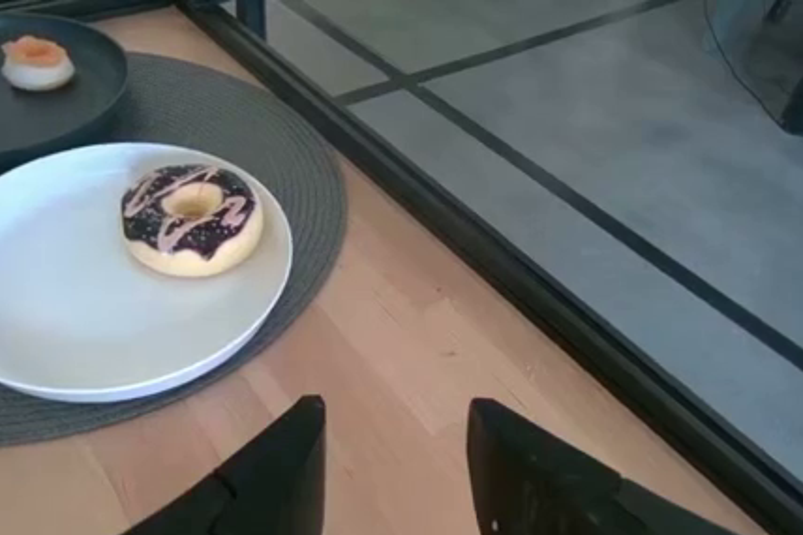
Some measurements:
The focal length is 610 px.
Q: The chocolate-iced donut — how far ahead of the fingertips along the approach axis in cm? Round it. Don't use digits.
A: Twenty-six centimetres.
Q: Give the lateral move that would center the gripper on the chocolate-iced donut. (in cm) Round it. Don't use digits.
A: Left by ten centimetres.
